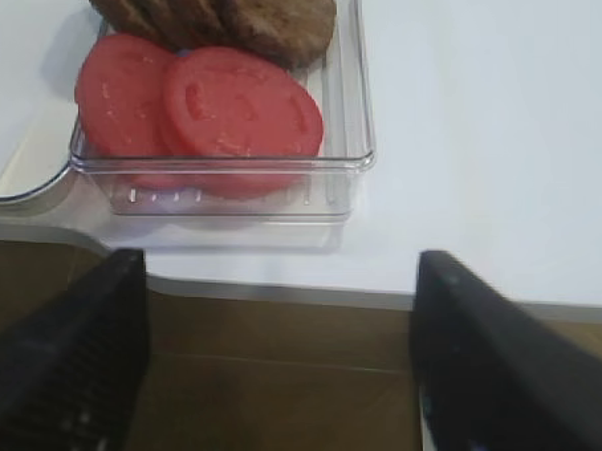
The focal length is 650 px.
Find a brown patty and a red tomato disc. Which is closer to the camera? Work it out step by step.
Brown patty: at (275, 4), depth ≈ 35.7 cm
Red tomato disc: at (122, 74), depth ≈ 30.8 cm
Compare the depths: 30.8 < 35.7
Closer: red tomato disc
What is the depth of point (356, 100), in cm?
36.5
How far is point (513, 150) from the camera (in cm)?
34.4
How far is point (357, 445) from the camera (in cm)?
108.5
